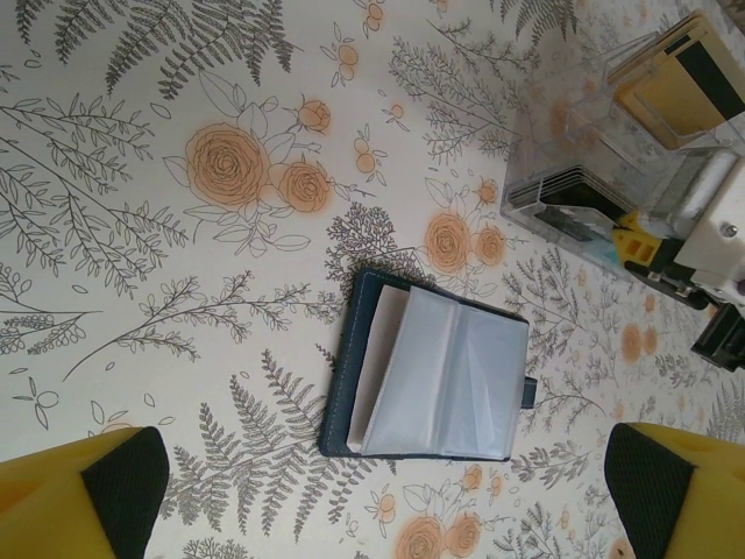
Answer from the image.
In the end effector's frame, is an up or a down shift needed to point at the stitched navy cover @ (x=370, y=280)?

Down.

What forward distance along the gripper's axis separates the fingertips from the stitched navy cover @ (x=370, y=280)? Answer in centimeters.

Around 16.0 cm.

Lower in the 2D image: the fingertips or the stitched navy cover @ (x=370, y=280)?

The fingertips.

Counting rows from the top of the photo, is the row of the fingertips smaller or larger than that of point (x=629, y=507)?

Smaller.

